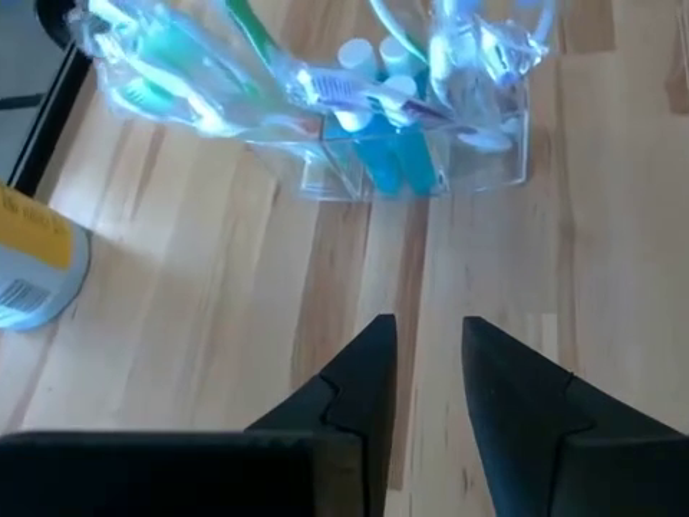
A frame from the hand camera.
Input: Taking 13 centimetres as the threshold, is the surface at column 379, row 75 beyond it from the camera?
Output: Yes.
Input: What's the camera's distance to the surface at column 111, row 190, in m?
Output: The camera is 0.463 metres from the surface at column 111, row 190.
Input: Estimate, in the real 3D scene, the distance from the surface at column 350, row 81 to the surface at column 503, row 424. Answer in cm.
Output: About 18.6 centimetres apart.
